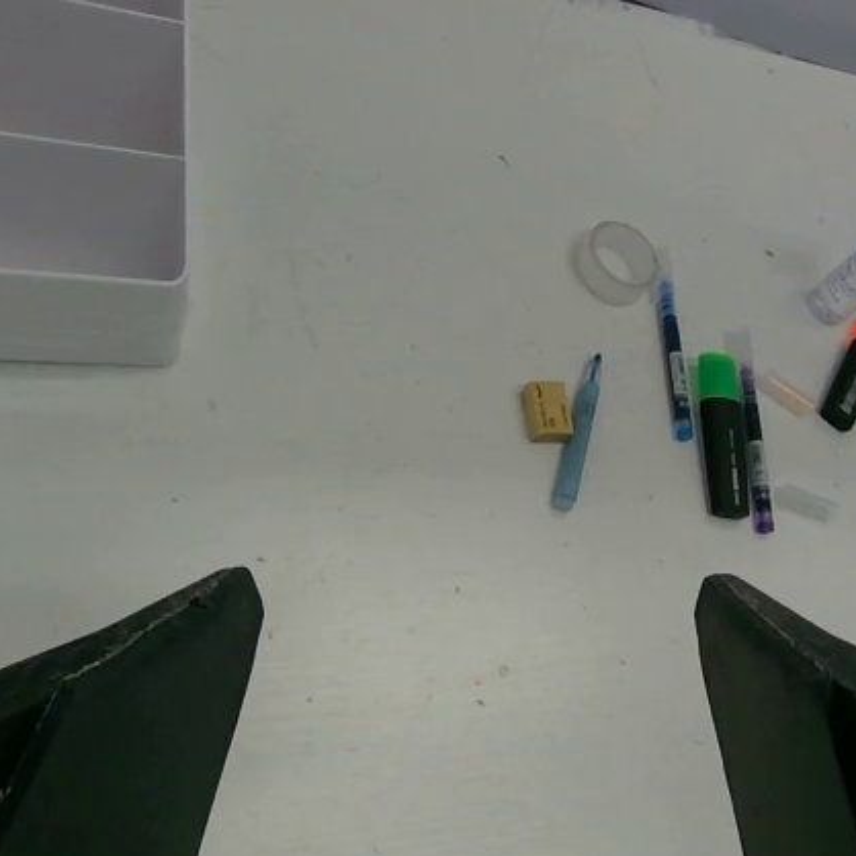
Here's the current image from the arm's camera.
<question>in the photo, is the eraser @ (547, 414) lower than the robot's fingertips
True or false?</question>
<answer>false</answer>
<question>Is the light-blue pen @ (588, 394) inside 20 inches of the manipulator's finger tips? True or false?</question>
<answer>true</answer>
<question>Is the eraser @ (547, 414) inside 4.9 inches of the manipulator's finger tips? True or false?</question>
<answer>false</answer>
